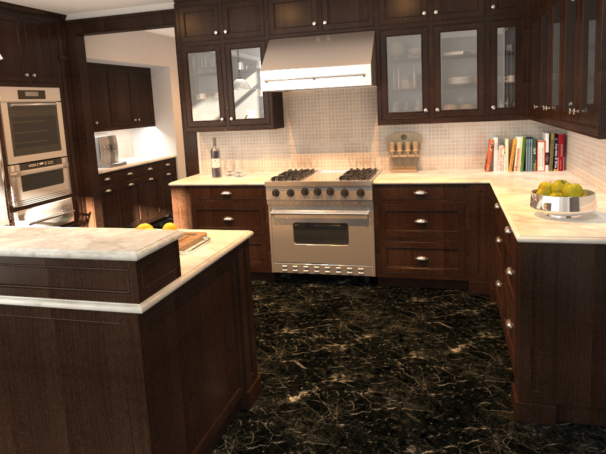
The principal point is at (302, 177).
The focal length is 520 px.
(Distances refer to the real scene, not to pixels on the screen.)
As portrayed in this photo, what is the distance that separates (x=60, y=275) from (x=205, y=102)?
3.19m

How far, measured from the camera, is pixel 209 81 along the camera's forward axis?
4821 millimetres

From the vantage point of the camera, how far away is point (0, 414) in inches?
79.9

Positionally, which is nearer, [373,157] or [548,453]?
[548,453]

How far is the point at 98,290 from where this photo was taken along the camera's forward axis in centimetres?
181

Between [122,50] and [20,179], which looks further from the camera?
[122,50]

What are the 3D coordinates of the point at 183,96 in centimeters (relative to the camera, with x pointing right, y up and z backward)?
(-113, 76, -491)

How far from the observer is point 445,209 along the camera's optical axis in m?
4.12

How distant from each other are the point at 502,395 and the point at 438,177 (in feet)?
6.26

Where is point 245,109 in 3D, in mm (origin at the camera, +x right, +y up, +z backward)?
(-521, 621, -4764)

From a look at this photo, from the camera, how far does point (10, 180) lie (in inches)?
187

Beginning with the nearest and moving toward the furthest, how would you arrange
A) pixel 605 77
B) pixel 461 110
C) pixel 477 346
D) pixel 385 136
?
pixel 605 77
pixel 477 346
pixel 461 110
pixel 385 136

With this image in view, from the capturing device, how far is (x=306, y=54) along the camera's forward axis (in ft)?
14.3

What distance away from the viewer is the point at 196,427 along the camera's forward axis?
220 centimetres

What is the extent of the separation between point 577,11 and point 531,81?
1509 millimetres

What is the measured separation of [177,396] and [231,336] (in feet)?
1.75

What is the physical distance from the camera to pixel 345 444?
2392 millimetres

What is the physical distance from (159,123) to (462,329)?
5.45 m

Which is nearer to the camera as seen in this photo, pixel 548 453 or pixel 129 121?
pixel 548 453

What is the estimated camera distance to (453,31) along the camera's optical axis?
420 cm

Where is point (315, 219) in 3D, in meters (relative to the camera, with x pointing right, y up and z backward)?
(0.11, -0.35, -4.39)

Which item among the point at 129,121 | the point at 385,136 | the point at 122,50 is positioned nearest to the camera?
the point at 385,136

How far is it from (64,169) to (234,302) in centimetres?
358
